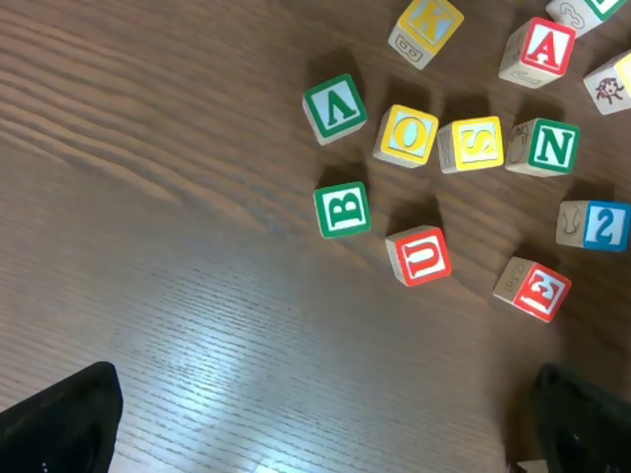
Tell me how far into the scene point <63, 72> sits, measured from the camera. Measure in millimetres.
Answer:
275 millimetres
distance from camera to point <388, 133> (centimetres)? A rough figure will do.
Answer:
25 centimetres
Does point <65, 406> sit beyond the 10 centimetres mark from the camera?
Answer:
no
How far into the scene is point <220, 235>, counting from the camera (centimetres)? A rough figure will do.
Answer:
29 centimetres
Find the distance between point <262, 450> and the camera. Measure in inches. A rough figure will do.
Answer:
12 inches
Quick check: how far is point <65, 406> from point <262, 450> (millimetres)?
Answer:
252 millimetres
